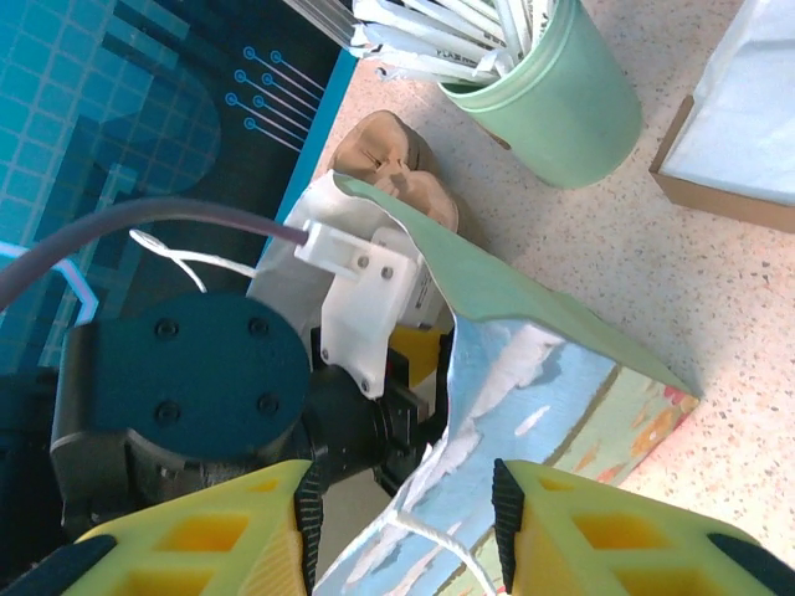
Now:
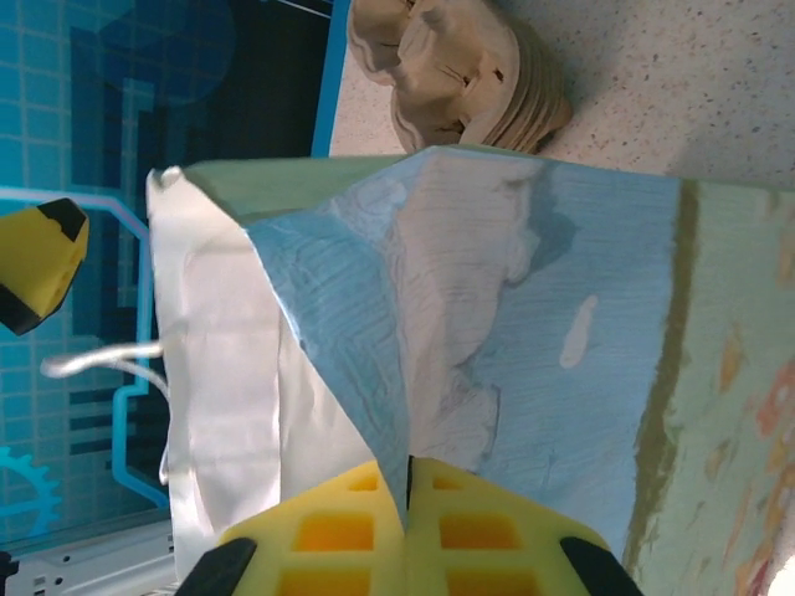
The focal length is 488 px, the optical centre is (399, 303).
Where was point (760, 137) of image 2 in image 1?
[604, 300]
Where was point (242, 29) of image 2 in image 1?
[226, 145]
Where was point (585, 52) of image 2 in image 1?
[500, 224]
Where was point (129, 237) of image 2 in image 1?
[72, 300]
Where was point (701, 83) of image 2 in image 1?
[571, 260]
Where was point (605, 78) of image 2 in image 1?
[512, 244]
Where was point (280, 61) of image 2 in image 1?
[251, 175]
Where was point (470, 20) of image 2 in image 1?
[425, 188]
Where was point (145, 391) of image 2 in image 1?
hidden
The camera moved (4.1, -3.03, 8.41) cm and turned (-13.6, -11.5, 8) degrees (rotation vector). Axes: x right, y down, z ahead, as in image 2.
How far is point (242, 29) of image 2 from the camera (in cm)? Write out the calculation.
Same point in image 1: (226, 145)
Lens distortion: small
With the camera's turn undone = (226, 145) rotated by (13.6, 11.5, -8) degrees = (289, 39)
Parallax in x = 289 - 242 = 47 px
Pixels from centre = 289 - 399 = -110 px
Depth = (focal length * move right - pixels from centre * move ahead) / parallax = (488 * 4.1 - (-110) * 8.41) / 47 = (2000.8 - (-925.1)) / 47 = 2925.9 / 47 = 62.3 cm
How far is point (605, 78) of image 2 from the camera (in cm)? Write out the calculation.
Same point in image 1: (512, 244)
Lens distortion: small
With the camera's turn undone = (512, 244) rotated by (13.6, 11.5, -8) degrees = (614, 86)
Parallax in x = 614 - 605 = 9 px, too small to triangulate
Estimated depth ≈ 32.7 cm
